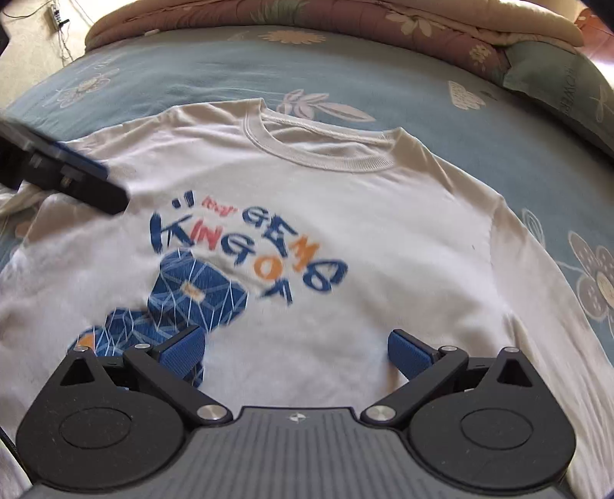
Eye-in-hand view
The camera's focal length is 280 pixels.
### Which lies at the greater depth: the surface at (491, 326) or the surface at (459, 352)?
the surface at (491, 326)

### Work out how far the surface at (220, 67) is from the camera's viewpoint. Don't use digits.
thirty-eight centimetres

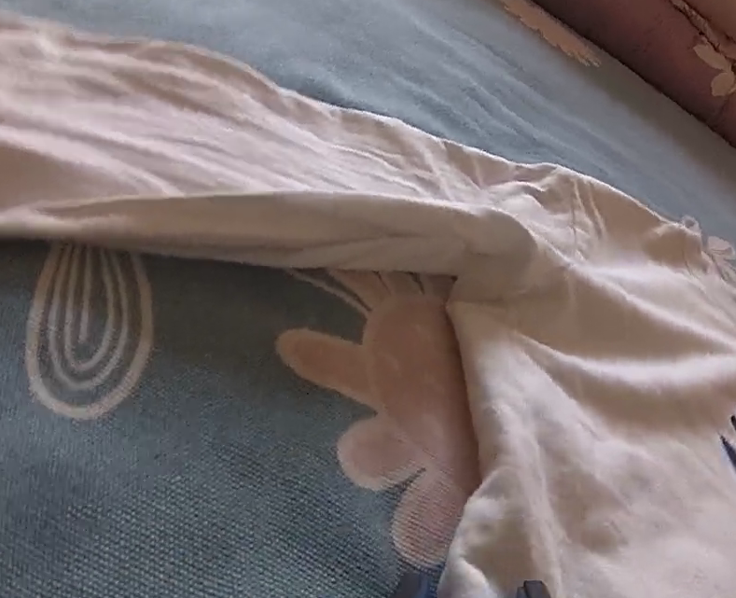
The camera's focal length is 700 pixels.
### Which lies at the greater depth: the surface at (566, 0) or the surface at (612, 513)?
the surface at (566, 0)

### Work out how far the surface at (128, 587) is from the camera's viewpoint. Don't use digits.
twelve centimetres

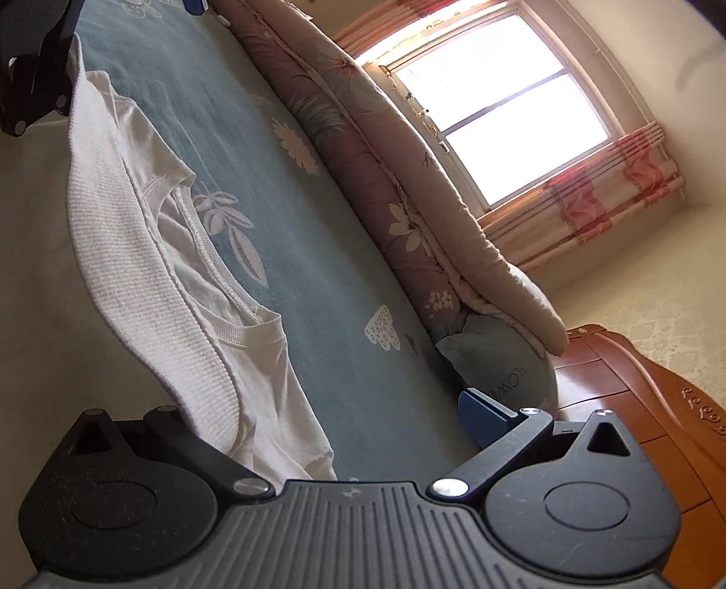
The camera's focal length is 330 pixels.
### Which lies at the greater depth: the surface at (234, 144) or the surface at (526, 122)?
the surface at (526, 122)

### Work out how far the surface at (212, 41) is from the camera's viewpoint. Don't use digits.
fifty-one centimetres

